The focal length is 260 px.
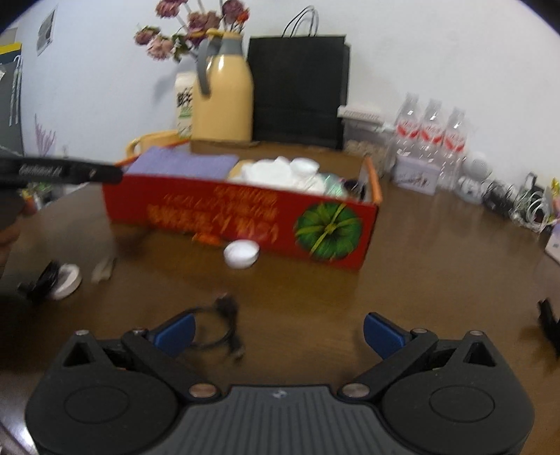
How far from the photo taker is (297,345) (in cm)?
16.8

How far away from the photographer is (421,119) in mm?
516

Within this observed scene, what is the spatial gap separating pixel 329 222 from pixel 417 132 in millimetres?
490

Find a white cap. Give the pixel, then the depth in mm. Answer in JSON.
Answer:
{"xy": [242, 254], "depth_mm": 236}

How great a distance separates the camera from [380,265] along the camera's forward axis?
10.05 inches

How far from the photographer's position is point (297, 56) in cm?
47.6

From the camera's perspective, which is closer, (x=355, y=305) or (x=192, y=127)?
(x=355, y=305)

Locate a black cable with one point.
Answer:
(227, 306)

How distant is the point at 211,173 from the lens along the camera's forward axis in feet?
1.033

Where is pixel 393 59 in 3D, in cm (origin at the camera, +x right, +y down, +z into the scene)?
(28.6, -48.9, 47.6)

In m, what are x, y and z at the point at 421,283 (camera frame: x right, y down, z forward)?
(0.140, 0.031, 0.232)

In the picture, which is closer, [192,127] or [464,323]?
[464,323]

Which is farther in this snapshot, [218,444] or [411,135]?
[411,135]

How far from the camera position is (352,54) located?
0.509 m

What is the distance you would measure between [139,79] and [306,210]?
1011mm

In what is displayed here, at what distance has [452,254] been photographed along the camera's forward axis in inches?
11.19

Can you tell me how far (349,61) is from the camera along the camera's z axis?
1.714 ft

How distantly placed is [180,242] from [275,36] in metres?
0.558

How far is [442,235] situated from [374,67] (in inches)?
18.95
